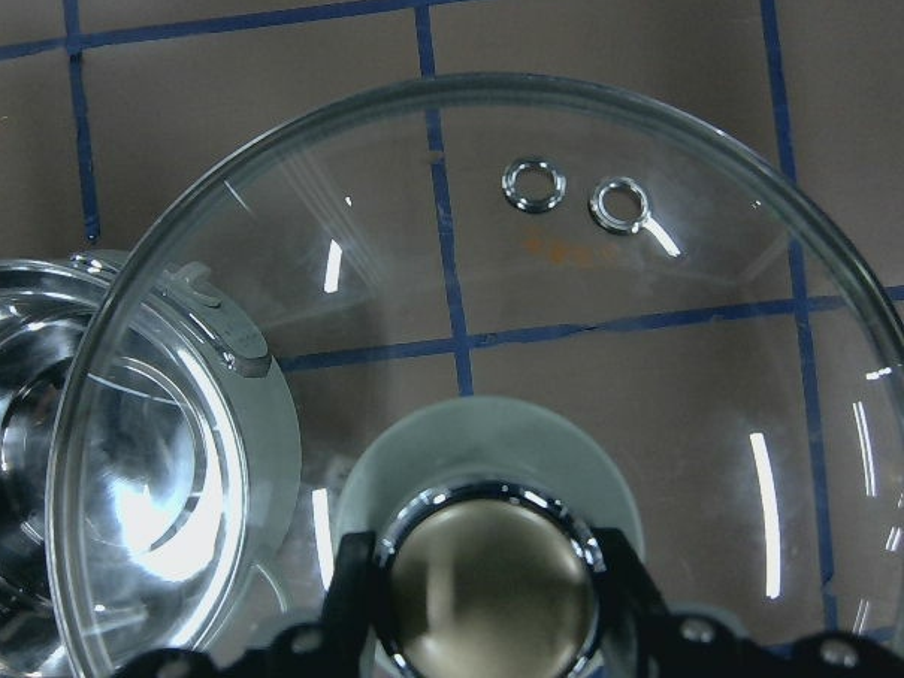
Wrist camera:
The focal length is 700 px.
Q1. Is the knob near 489,589 positioned less than 10 mm from the arm's fingertips? (Y/N)
A1. N

